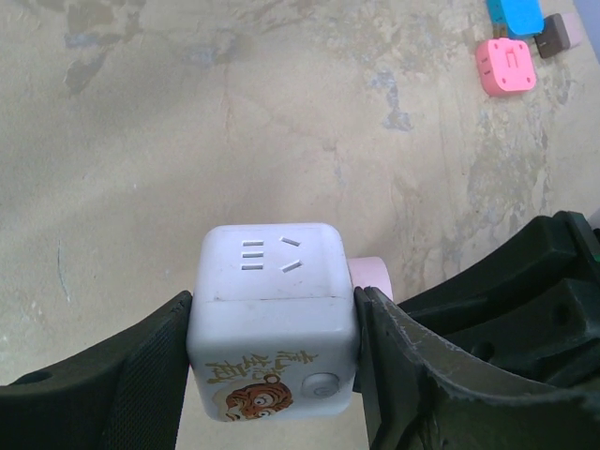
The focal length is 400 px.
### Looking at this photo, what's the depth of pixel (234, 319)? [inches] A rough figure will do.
5 in

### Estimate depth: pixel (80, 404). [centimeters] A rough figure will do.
7 cm

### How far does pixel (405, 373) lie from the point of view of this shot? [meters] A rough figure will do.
0.10 m

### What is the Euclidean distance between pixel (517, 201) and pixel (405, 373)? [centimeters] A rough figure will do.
38 cm

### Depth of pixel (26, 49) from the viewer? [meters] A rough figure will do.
0.24 m

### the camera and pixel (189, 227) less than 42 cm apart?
yep

